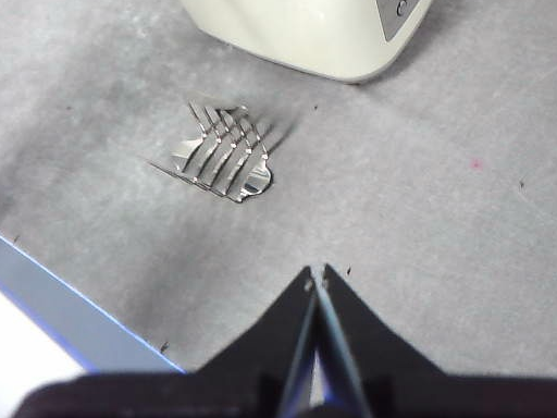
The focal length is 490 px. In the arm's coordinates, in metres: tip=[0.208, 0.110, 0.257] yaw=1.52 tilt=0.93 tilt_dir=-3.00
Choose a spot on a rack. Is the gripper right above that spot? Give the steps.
Rack: pixel (223, 152)
Spot straight below the gripper: (402, 411)
Offset right in the image ≈ -0.152 m
Offset up in the image ≈ 0.226 m
Image right, in the arm's axes = (cos(yaw), sin(yaw)) = (cos(1.52), sin(1.52)) = (0.051, 0.999)
Image up, in the arm's axes = (-sin(yaw), cos(yaw)) = (-0.999, 0.051)
Move = offset right · image right + offset up · image up = -0.152 · (0.051, 0.999) + 0.226 · (-0.999, 0.051) = (-0.234, -0.140) m
Goal = tip + move = (0.208, 0.110) + (-0.234, -0.140) = (-0.026, -0.030) m
Length of the move = √((-0.234)² + (-0.140)²) = 0.273 m
Lined up (within 0.02 m)? 0.273 ≥ 0.02, so no
